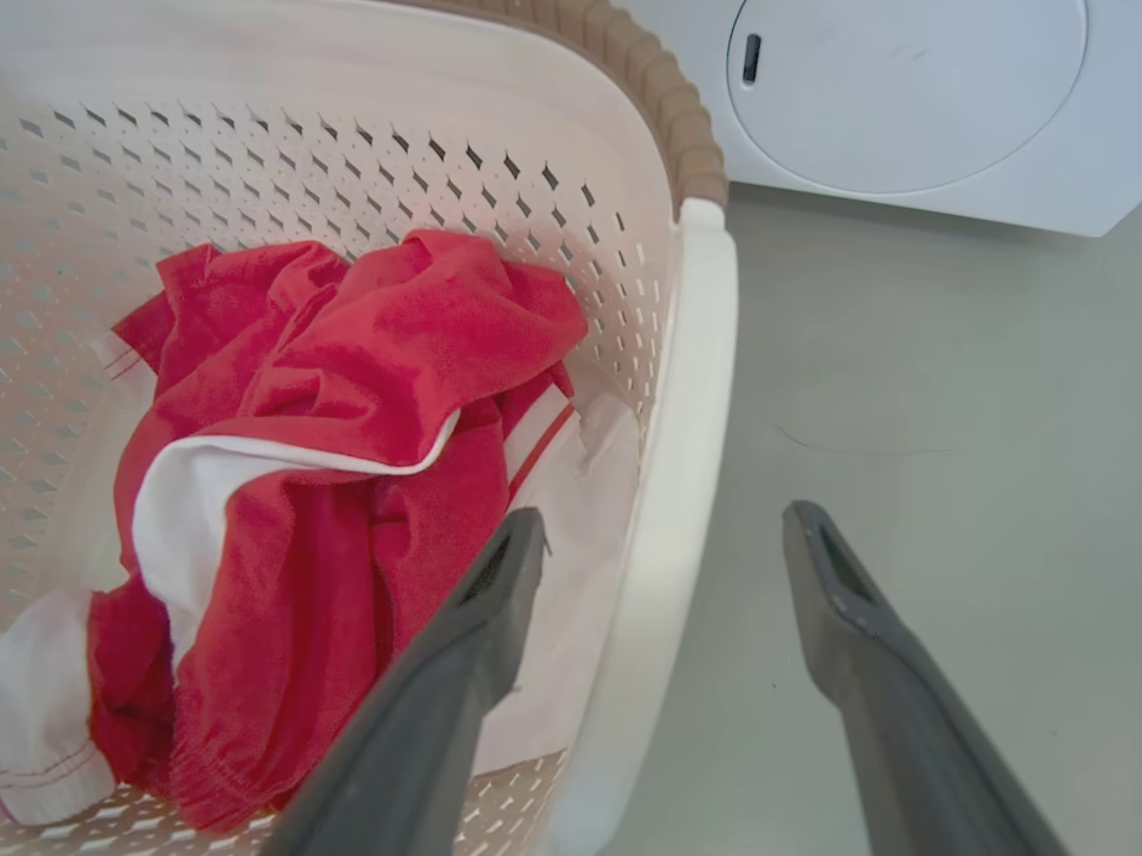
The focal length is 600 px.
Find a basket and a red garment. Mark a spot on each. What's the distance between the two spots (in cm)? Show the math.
Basket: at (123, 122), depth ≈ 18.3 cm
Red garment: at (311, 352), depth ≈ 17.1 cm
Offset in the image plane ≈ 10.5 cm
Depth offset = 18.3 - 17.1 = 1.2 cm
Total distance = sqrt(offset in the image plane^2 + depth offset^2) = sqrt(10.5^2 + 1.2^2) = 10.6 cm
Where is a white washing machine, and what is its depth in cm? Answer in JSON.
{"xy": [984, 102], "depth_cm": 21.6}
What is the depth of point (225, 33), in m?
0.15
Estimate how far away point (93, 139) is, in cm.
19.0
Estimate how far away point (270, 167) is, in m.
0.19
